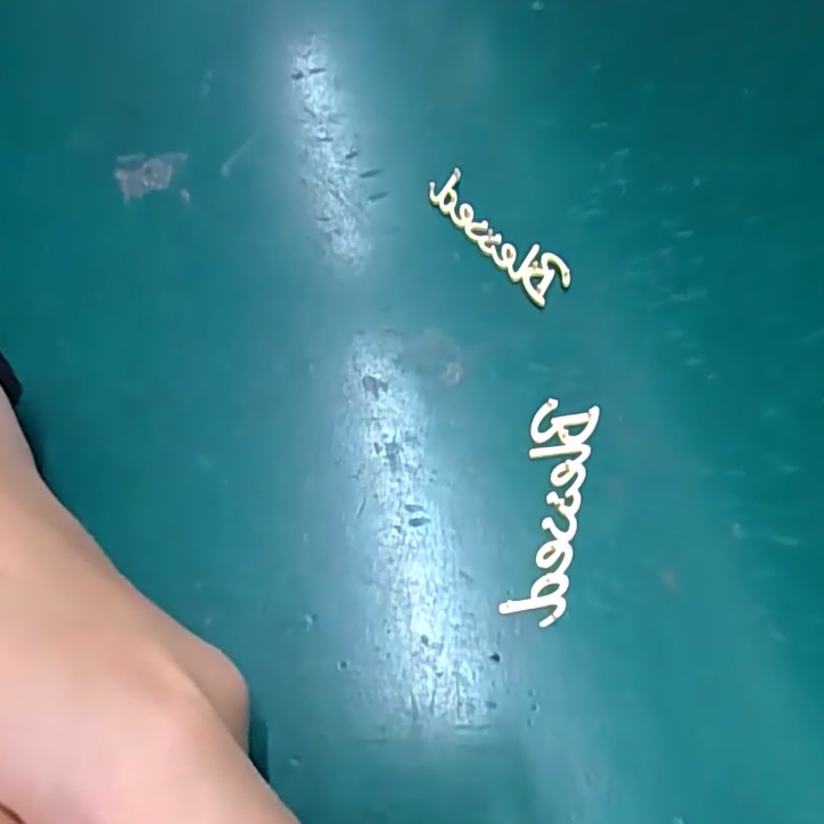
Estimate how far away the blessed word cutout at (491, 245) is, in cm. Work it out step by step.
Edges: (450, 174), (567, 289)
Actual size ≈ 5.8 cm
Size in the image = √((567 - 450)² + (289 - 174)²) = 164 px
Focal length ≈ 650 px
Distance = focal length × actual size / size in the image = 650 × 5.8 / 164 = 23.0 cm
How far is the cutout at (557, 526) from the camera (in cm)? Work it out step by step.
Edges: (580, 412), (541, 628)
Actual size ≈ 6.1 cm
Size in the image = √((580 - 541)² + (628 - 412)²) = 219 px
Distance = focal length × actual size / size in the image = 650 × 6.1 / 219 = 18.1 cm
